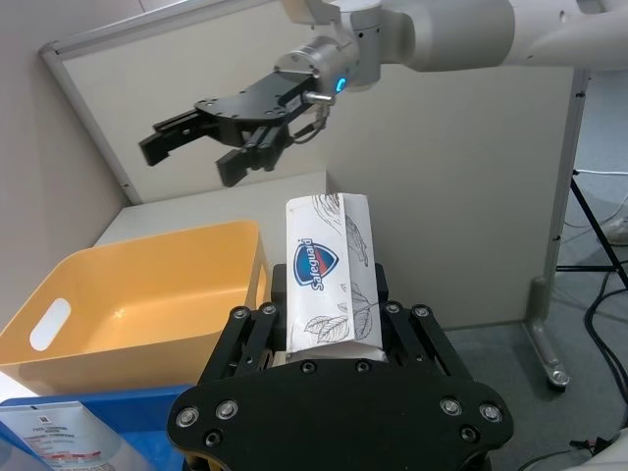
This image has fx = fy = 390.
* **the pack near (324, 285) z-depth:** 0.14 metres
* **depth to the spot at (67, 217):** 0.78 metres
* **the spot at (96, 410) observed depth:** 0.42 metres
* **spatial distance the pack near (324, 285) to the spot at (32, 323):** 0.50 metres
* **the spot at (401, 35) camera distance:** 0.39 metres
* **closer to viewer the spot at (613, 343) vs the spot at (495, 197):** The spot at (495, 197)
